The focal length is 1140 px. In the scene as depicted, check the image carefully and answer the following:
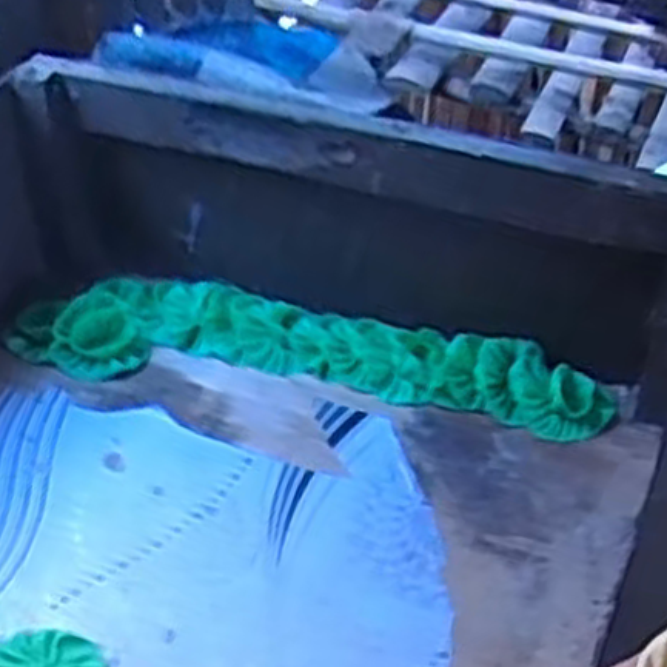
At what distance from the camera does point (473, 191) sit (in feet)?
2.734

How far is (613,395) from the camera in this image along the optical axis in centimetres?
88.3

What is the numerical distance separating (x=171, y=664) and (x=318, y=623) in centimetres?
9.7

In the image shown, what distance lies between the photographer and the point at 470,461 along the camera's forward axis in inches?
32.87

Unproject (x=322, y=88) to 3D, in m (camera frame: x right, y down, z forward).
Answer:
(-0.009, -0.215, 1.079)

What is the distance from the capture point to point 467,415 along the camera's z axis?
34.34 inches

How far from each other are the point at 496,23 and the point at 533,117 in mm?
125

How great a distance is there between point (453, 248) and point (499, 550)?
0.234m

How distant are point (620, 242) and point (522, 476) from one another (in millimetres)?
177

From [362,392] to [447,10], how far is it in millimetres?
414

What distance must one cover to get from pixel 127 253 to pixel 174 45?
7.60 inches

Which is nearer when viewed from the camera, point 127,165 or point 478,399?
point 478,399

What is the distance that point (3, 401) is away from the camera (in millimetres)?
891

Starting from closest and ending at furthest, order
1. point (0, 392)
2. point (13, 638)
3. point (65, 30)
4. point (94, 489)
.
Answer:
point (13, 638) < point (94, 489) < point (0, 392) < point (65, 30)

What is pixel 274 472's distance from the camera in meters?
0.833

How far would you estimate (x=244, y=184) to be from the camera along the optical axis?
3.080ft

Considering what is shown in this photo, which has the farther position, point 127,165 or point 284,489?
point 127,165

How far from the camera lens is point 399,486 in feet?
2.666

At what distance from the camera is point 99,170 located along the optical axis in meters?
0.987

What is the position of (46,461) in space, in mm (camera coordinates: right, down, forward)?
(-208, 94, 830)

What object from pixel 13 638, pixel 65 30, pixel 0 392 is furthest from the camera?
pixel 65 30

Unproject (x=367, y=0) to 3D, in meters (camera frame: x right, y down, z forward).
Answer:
(0.034, -0.312, 1.162)

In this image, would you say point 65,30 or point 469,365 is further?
point 65,30
